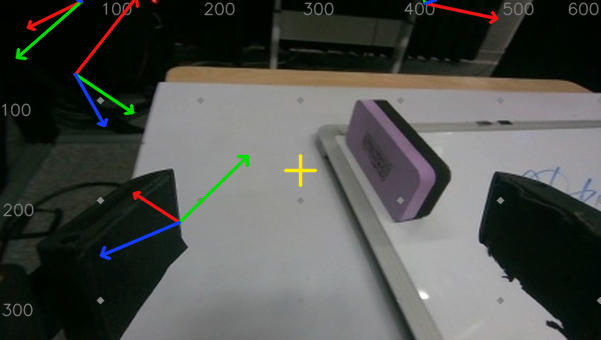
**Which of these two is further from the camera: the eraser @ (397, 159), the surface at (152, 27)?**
surface at (152, 27)

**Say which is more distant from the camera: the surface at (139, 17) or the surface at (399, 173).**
surface at (139, 17)

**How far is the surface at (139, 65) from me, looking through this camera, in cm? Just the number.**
128.4

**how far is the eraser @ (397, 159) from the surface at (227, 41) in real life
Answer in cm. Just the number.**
174.7

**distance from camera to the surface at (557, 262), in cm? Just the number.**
6.8

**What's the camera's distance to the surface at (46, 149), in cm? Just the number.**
116.1

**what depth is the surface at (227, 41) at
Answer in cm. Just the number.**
174.4

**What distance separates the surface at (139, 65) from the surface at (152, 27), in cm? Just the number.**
16.5

